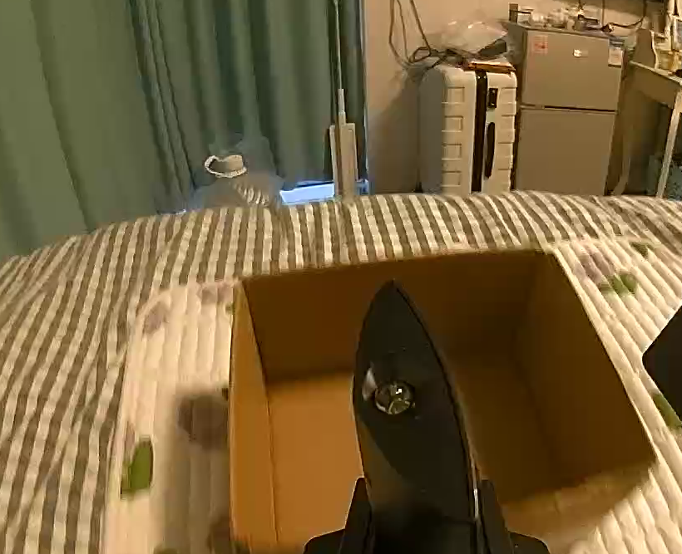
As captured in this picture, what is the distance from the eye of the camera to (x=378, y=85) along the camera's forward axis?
2039 mm

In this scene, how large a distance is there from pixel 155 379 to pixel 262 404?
3.93 inches

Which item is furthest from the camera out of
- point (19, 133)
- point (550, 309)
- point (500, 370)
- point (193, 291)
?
point (19, 133)

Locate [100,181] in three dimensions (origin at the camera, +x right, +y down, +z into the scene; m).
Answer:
(-0.807, -0.342, 1.564)

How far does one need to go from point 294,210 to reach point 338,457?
33.1cm

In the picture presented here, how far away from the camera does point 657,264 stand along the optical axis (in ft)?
1.489

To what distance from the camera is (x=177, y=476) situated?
0.325 metres

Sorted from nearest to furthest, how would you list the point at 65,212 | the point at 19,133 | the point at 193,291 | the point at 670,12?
1. the point at 193,291
2. the point at 19,133
3. the point at 65,212
4. the point at 670,12

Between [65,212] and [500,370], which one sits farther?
[65,212]

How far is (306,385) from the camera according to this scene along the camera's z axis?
39.2 cm

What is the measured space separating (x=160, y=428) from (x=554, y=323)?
0.965 ft

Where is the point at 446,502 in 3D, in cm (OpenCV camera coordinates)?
(1.5, 3.3, 6.8)

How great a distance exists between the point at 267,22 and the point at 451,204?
5.533ft

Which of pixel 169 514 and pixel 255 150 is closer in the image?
pixel 169 514

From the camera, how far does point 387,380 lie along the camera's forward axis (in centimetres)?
7.9

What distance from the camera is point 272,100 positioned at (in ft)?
6.842

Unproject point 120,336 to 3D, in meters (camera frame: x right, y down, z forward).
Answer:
(-0.195, 0.045, 0.419)

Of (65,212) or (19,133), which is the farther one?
(65,212)

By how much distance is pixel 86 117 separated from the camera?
147.2 centimetres

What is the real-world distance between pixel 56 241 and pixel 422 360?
1.451 metres

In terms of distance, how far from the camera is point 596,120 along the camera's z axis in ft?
5.557

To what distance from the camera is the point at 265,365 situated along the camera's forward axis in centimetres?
37.8

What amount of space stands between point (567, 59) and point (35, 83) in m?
1.675
